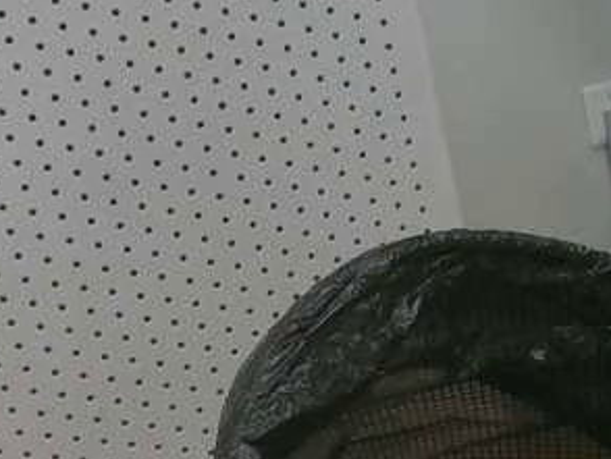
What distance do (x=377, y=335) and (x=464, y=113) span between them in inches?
38.29

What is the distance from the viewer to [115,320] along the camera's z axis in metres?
0.52

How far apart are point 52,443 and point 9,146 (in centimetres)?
19.6

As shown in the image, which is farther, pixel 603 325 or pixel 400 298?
pixel 603 325

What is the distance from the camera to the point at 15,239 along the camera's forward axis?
498 mm

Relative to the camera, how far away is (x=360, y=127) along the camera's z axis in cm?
56.9

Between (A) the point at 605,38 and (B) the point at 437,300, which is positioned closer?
(B) the point at 437,300

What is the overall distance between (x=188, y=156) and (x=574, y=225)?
0.86 metres

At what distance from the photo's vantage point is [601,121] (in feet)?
4.09

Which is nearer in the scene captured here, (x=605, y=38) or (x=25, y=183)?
(x=25, y=183)

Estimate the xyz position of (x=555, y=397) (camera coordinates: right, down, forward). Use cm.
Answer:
(8.5, 5.9, 29.4)

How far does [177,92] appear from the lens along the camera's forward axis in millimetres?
526

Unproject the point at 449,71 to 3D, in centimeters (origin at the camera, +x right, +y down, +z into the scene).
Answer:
(18.8, -20.9, 116.8)

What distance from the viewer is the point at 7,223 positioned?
0.50 m

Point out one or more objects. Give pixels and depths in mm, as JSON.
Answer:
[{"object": "bin", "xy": [585, 420], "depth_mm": 298}]

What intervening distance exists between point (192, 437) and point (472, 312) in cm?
32.2

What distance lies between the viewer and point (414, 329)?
267 millimetres

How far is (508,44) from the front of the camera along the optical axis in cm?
119.6
